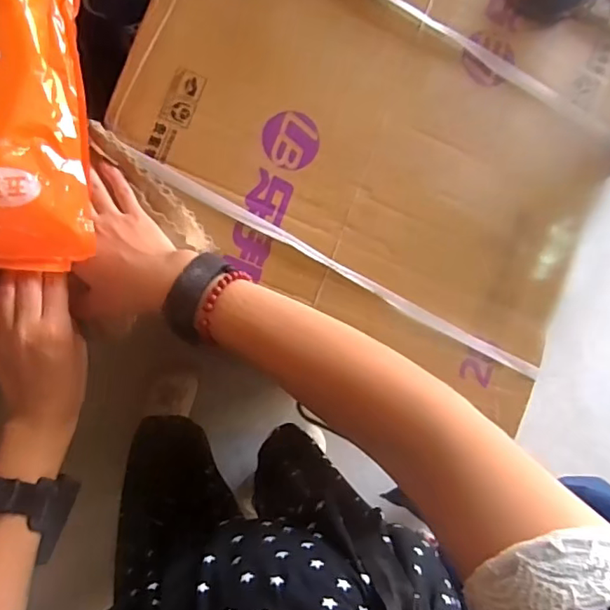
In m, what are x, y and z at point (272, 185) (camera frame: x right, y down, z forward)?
(-0.030, -0.103, 0.478)

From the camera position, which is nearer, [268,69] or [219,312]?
[219,312]

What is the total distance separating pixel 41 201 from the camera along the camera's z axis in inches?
12.82

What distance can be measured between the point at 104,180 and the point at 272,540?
1.111 ft

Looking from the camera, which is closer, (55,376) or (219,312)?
(219,312)

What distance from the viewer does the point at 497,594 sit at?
0.206 metres

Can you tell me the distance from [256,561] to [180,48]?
1.426 feet

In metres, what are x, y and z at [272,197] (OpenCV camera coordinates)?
(-0.030, -0.093, 0.477)

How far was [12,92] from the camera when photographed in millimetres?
313

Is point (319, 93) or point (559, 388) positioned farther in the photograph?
point (559, 388)

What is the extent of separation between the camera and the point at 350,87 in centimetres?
49.3

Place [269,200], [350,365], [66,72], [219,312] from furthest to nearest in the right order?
[269,200]
[66,72]
[219,312]
[350,365]

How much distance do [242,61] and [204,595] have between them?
445 millimetres

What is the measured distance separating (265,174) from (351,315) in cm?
14.4

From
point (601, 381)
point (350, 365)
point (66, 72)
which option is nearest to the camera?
point (350, 365)

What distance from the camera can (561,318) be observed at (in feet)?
5.156

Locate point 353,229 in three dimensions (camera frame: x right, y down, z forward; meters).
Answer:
(0.041, -0.066, 0.494)

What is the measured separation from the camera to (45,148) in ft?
1.073

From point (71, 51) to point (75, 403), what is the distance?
261 millimetres

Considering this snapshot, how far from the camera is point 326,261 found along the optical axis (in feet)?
1.574

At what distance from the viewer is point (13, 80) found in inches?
12.33

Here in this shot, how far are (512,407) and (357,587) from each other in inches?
8.84

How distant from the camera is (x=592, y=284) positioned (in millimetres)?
1548
